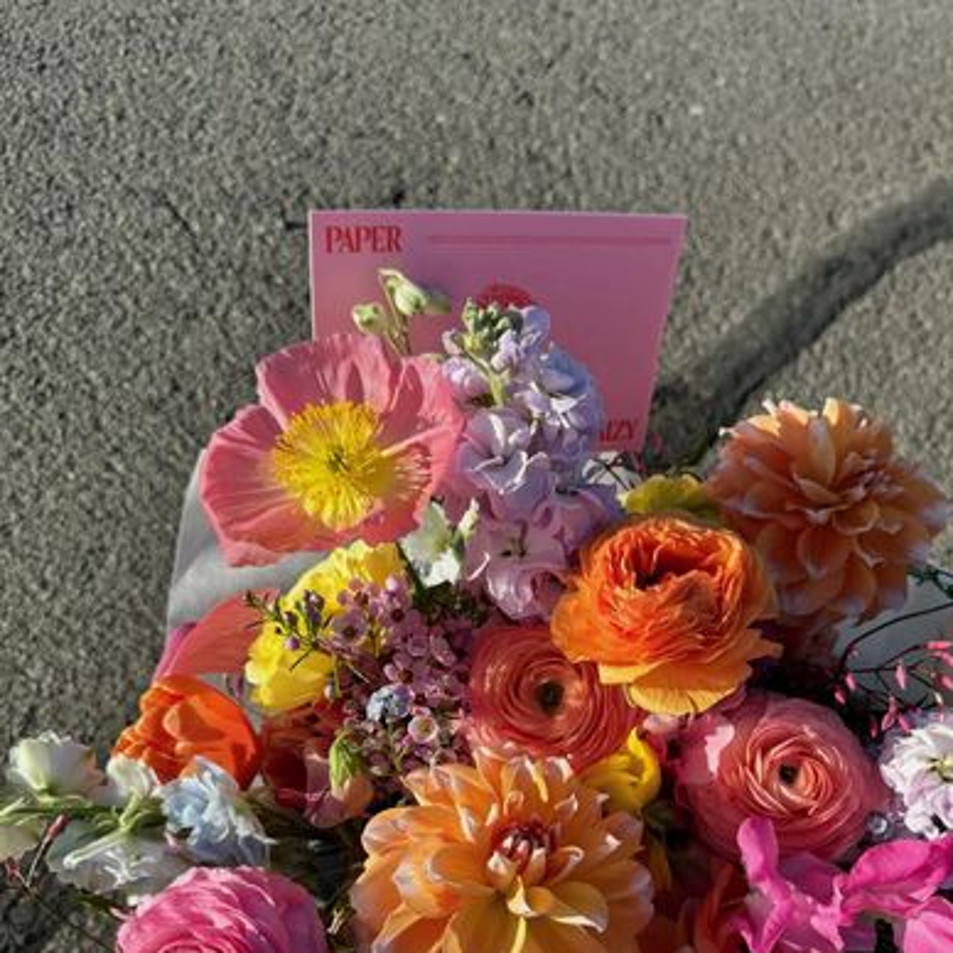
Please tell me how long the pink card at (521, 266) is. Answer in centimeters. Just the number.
13.4
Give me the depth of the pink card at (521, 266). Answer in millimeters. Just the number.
794
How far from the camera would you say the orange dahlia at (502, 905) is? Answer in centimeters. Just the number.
68.2
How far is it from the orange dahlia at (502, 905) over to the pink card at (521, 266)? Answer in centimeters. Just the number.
25.2
